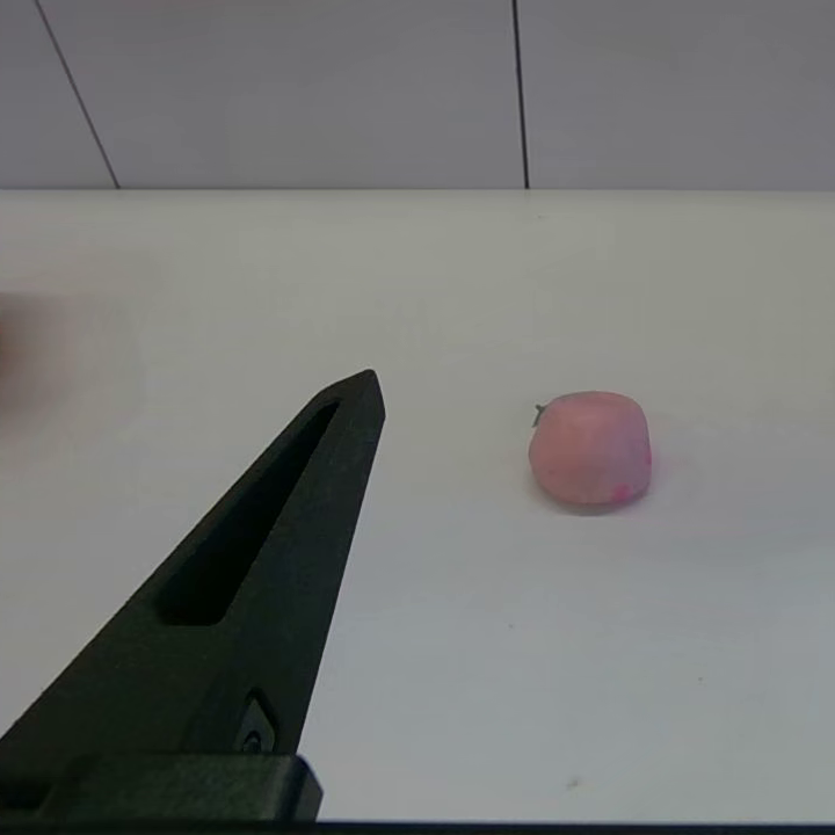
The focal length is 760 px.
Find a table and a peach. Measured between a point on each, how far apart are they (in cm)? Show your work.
Table: pixel (735, 651), depth ≈ 33.3 cm
Peach: pixel (589, 449), depth ≈ 38.1 cm
Difference in the image plane ≈ 10.9 cm
Depth difference = 38.1 - 33.3 = 4.8 cm
Total distance = √(difference in the image plane² + depth difference²) = √(10.9² + 4.8²) = 11.9 cm
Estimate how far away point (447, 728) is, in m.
0.31
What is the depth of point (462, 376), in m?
0.48
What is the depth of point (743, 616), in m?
0.35
